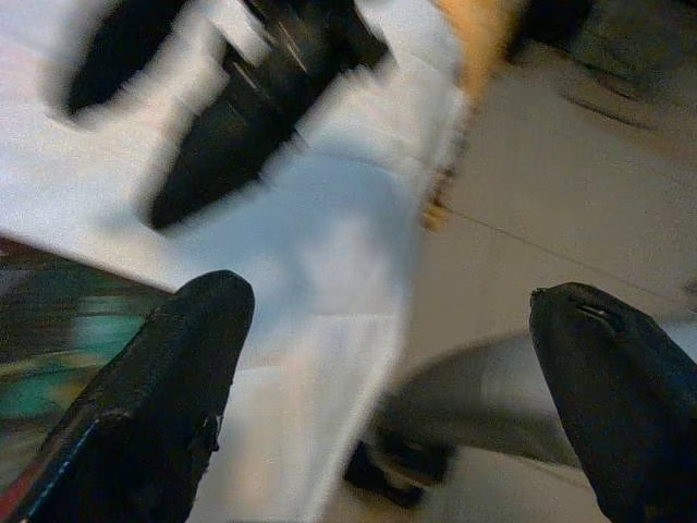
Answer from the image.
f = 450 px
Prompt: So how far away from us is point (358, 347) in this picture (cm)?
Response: ~25.6 cm

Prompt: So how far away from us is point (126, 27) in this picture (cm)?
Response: ~15.5 cm

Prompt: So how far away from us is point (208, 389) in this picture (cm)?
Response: ~7.9 cm

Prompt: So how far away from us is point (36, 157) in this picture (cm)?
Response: ~24.2 cm

